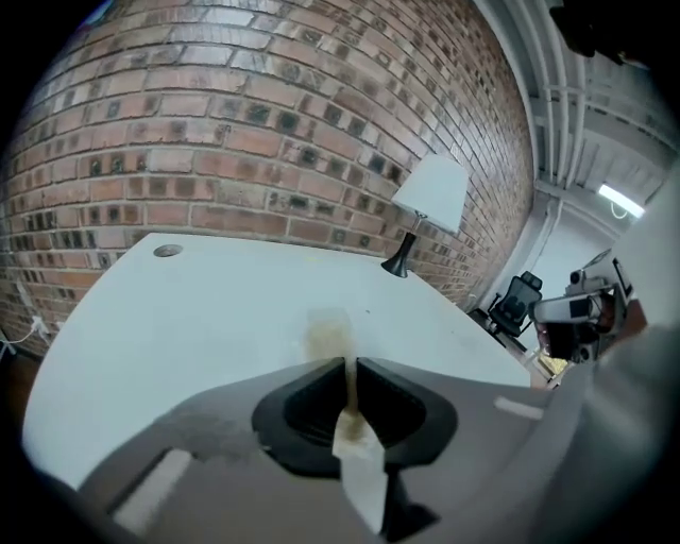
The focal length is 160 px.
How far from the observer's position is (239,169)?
272mm

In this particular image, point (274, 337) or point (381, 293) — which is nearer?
point (274, 337)

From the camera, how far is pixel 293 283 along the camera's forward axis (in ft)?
0.900

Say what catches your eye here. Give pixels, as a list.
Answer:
- brick wall (266, 129)
- tissue (328, 330)
- tabletop (159, 320)

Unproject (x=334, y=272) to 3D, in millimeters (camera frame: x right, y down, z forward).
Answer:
(-27, -12, 363)

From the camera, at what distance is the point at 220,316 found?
161mm

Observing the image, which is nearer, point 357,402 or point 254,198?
point 357,402

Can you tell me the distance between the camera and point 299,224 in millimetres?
408

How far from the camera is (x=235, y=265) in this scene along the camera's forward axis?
0.256 meters

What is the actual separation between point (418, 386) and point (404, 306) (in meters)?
0.289

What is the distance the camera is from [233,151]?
245 mm

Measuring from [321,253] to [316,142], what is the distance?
28.2 cm

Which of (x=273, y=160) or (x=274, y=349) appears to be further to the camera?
(x=273, y=160)

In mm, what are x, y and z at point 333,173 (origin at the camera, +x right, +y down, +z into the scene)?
(-34, -268, 370)

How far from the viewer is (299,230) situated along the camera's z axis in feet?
1.361

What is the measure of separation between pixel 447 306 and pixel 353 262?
1.008 ft

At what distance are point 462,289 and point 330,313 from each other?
1.640 m

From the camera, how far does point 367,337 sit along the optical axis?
22.0 centimetres
